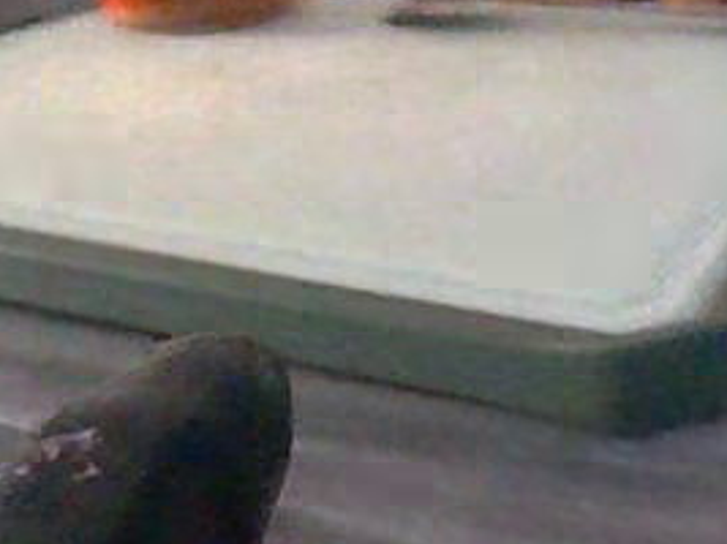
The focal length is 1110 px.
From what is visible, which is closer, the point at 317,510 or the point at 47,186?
the point at 317,510

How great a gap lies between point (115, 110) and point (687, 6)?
8.95 inches

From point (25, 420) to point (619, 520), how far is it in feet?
0.458

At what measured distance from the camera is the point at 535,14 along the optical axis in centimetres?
46.6

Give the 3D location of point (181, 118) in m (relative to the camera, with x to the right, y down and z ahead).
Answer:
(-0.059, -0.051, 0.387)

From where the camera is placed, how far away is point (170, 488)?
0.076 metres

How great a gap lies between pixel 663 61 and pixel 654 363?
0.207 m

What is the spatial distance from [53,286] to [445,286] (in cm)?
10.9

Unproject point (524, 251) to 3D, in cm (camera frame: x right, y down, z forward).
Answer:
(3.8, -0.5, 25.7)

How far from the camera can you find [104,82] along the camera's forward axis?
43.9 cm

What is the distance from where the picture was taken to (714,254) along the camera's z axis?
0.242 metres

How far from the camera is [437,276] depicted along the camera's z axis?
0.822ft

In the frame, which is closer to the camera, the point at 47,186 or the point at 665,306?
the point at 665,306

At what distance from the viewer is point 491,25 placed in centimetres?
45.6

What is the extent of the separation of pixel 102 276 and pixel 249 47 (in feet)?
0.672

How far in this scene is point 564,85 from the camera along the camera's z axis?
0.375 m

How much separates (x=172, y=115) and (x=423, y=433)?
0.650 ft

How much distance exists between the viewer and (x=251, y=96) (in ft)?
1.325

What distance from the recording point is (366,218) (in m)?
0.286

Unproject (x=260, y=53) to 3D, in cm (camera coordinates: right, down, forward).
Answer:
(-3.9, -8.7, 45.7)
